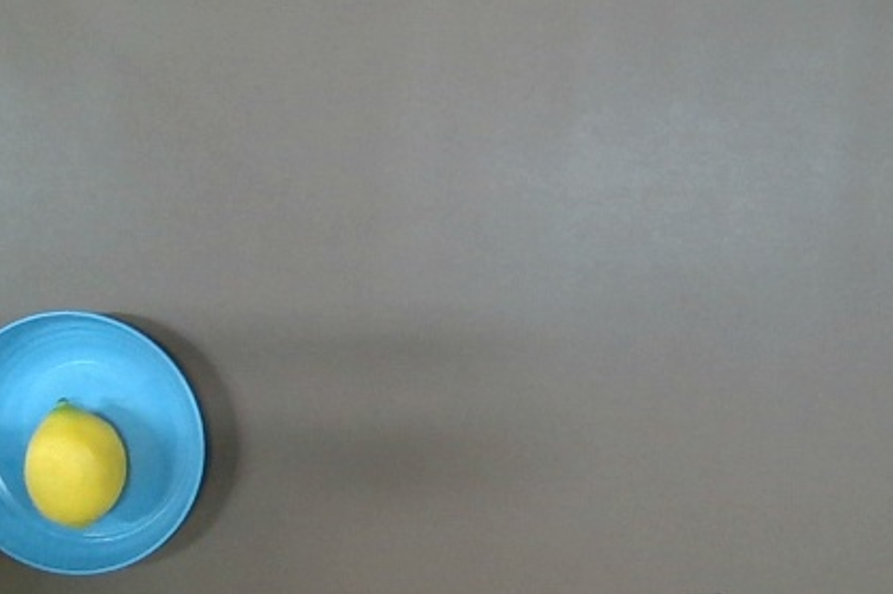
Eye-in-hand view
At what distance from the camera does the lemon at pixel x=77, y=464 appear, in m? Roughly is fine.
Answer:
0.57 m
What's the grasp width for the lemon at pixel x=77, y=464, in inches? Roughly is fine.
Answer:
3 in
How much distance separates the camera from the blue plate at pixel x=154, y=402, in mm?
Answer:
622 mm
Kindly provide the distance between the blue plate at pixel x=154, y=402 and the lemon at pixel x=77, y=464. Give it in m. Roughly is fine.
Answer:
0.07 m
